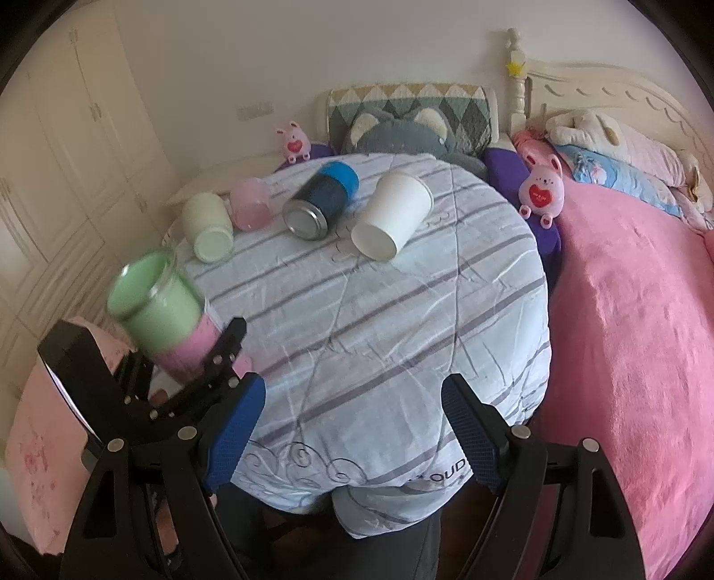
**how far away is the blue-capped metal flask at [321, 201] from the camera in this shot
Use cm. A rough figure will do. Answer in a sentence.**
I'd say 31 centimeters.

**how far away is the white paper cup at [393, 213] from the camera in this shot
Use cm. A rough figure will do. Answer in a sentence.**
I'd say 26 centimeters.

**how far away is the pink cup at [250, 203] from the camera in this shot
Use cm. A rough figure will do. Answer in a sentence.**
I'd say 36 centimeters.

**how far away is the round table at [379, 334] from the camera in this shot
Use cm. A rough figure will do. Answer in a sentence.**
I'd say 23 centimeters.

**how far away is the cushioned chair at [472, 119] from the camera in this shot
Use cm. A rough figure will do. Answer in a sentence.**
I'd say 79 centimeters.

**how far away is the cream cup at [208, 225] from the camera in this shot
Use cm. A rough figure will do. Answer in a sentence.**
I'd say 32 centimeters.

**Distance of the point at [267, 296] from the lens? Use cm. A rough figure will do. Tell me briefly.**
About 29 centimeters from the camera.

**Note to self: check how much farther the point at [248, 513] is from the camera than the point at [515, 467]. Use cm. A rough figure will do. Tell me briefly.**
Something like 28 centimeters.

